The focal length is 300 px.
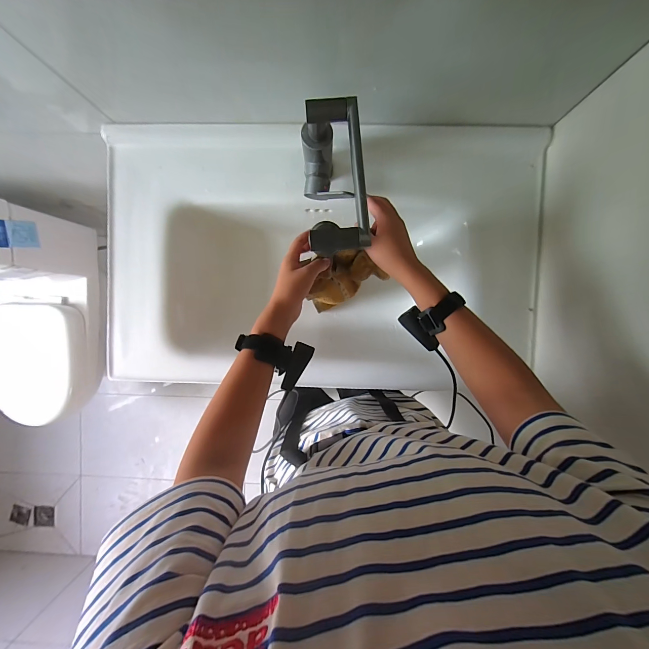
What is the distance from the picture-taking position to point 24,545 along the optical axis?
138.6 centimetres

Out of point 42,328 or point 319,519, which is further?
point 42,328

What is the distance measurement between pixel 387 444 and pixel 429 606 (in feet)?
0.508

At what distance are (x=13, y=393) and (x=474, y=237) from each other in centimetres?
153.8

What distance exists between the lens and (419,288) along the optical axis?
40.6cm

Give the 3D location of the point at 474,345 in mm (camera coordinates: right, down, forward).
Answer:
(189, 26, 374)

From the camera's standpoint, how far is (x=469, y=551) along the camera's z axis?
177 millimetres

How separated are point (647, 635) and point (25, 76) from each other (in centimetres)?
132.1

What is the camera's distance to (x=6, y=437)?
4.758 feet

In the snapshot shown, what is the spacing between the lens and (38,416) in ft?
3.523

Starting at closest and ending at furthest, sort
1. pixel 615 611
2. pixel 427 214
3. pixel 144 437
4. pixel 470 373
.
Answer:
pixel 615 611 → pixel 470 373 → pixel 427 214 → pixel 144 437

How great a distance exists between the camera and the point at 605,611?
144 mm

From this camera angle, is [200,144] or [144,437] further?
[144,437]

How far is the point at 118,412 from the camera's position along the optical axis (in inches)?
55.47

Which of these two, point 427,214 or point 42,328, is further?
point 42,328

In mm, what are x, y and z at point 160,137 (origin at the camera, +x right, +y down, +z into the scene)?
(-298, -339, 540)

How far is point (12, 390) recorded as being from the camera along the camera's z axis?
1053 millimetres

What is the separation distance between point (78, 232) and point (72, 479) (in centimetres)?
122.8

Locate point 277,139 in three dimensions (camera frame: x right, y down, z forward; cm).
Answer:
(-8.7, -34.4, 55.4)

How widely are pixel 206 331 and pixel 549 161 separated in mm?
705

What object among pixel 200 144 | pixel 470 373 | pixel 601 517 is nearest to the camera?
pixel 601 517

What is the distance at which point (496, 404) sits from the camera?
349 millimetres

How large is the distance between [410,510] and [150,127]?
692mm
